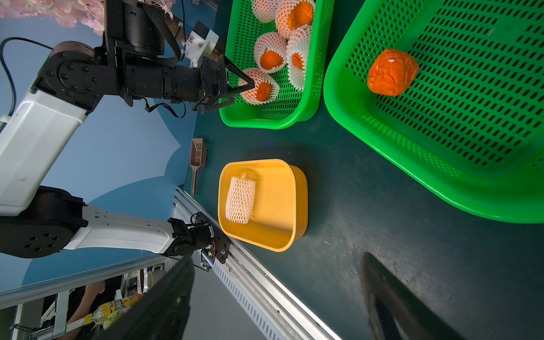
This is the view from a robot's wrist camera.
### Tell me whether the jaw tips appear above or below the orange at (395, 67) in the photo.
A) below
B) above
A

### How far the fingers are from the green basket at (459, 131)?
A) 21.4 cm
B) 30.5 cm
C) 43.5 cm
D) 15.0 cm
B

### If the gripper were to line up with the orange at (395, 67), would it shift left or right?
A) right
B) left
A

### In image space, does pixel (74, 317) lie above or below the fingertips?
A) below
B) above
A

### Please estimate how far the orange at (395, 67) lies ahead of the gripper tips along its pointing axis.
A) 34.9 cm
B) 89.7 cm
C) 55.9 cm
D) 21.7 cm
D

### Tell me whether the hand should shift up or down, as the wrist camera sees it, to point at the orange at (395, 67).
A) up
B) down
A

